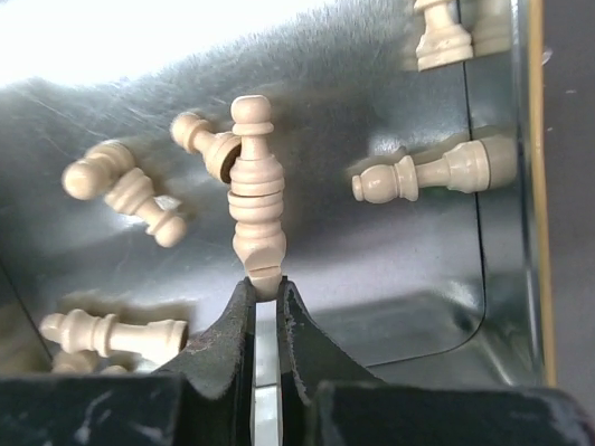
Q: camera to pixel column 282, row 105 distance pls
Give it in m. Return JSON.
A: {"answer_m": 0.149}
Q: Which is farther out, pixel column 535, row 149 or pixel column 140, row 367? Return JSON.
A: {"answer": "pixel column 140, row 367"}
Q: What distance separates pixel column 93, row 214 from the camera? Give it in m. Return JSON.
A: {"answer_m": 0.161}
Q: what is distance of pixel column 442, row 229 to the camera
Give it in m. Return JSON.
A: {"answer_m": 0.164}
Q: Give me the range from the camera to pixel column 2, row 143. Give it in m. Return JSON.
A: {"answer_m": 0.152}
